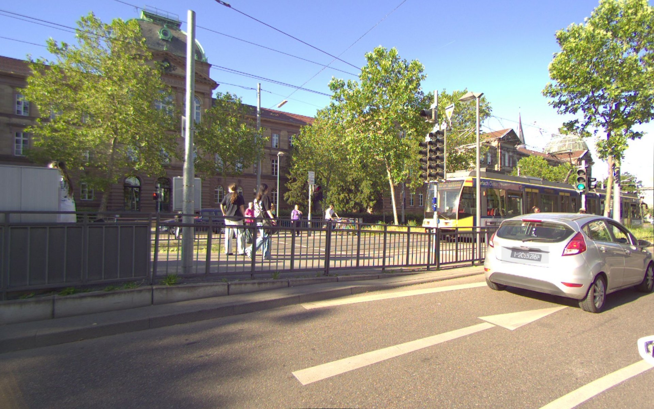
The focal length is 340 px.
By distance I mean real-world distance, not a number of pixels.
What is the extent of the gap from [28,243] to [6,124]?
48.6 metres

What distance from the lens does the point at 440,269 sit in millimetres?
7541

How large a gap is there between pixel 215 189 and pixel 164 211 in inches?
2078

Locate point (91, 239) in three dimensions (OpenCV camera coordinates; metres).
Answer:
(-2.92, 0.38, 4.12)

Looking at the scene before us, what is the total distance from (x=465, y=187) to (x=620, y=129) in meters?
7.50

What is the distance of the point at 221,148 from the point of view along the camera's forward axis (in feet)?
82.2

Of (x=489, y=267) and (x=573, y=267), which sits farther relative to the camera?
(x=489, y=267)

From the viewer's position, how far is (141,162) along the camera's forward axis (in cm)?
2358

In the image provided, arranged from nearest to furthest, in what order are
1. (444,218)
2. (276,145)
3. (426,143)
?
(426,143) → (444,218) → (276,145)

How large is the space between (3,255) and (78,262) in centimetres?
67

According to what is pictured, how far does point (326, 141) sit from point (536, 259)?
26.9 m

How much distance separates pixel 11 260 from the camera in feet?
12.1

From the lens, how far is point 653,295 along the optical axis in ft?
19.4

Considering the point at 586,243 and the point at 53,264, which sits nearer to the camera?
the point at 53,264

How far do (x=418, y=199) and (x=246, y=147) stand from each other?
48.0 ft

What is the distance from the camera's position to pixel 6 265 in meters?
3.68

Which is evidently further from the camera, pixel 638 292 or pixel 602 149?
pixel 602 149

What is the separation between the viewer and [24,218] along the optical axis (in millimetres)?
3843

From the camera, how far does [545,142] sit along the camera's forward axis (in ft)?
72.7

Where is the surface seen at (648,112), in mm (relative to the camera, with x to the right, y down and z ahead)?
(14385, -4071, 15118)

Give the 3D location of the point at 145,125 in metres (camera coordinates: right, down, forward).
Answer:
(-11.77, -5.01, 21.49)

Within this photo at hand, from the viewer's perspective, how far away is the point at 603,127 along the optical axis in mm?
16648

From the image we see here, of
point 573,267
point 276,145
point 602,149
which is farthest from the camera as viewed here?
point 276,145
